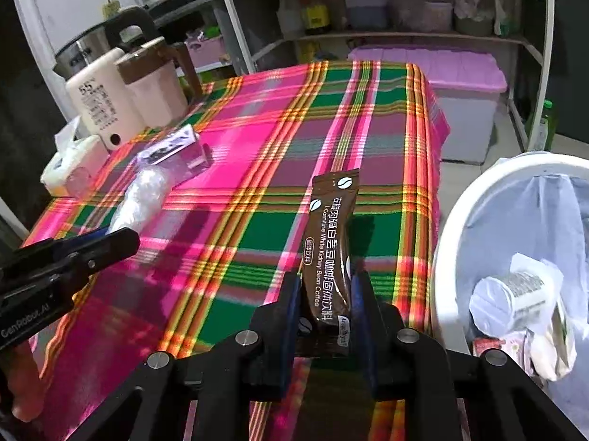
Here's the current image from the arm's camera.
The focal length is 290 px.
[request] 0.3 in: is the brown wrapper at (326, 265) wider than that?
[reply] yes
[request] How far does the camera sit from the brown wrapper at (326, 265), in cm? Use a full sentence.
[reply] The brown wrapper at (326, 265) is at a depth of 12.5 cm.
